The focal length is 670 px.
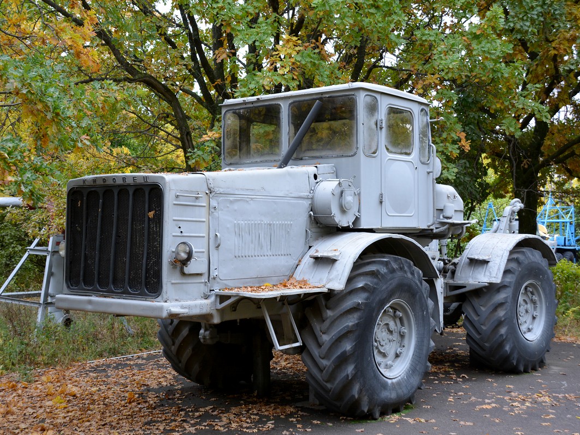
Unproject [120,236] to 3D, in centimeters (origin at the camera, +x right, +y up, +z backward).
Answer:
(-141, -16, -559)

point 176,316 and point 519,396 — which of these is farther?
point 519,396

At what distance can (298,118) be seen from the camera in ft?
23.6

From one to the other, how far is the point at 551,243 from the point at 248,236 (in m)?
23.4

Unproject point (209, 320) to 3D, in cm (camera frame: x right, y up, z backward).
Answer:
(-66, -85, -556)

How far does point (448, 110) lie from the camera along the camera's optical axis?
11.6 metres

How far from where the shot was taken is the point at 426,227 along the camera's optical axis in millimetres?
7745

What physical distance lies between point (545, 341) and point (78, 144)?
6084 millimetres

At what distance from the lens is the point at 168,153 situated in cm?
1337

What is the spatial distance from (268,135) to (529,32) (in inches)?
273

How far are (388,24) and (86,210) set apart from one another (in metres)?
6.85

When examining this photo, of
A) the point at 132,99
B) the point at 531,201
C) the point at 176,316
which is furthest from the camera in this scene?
the point at 531,201

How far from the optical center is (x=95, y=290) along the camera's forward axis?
569 cm

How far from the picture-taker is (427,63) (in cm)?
1202

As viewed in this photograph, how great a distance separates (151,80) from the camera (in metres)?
12.1

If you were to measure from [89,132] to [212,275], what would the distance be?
2.69 m

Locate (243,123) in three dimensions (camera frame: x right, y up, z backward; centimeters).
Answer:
(-52, 107, -762)

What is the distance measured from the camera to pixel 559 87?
45.3 ft

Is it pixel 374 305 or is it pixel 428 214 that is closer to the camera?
pixel 374 305

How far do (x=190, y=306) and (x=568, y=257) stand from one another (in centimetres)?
2692

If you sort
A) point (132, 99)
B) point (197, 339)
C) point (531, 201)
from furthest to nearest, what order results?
point (531, 201)
point (132, 99)
point (197, 339)

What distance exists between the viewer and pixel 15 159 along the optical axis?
18.8 feet
